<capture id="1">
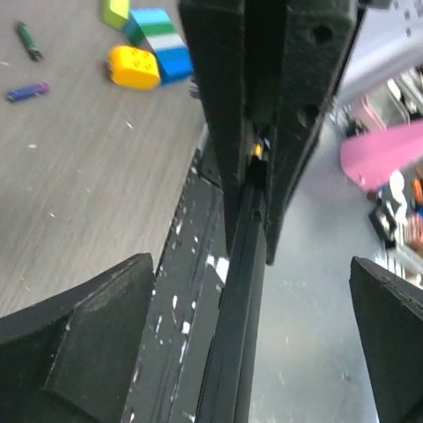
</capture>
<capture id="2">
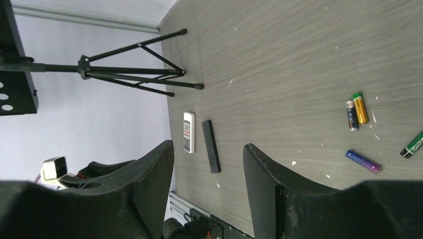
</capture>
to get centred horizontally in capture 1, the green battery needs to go right.
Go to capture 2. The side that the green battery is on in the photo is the right.
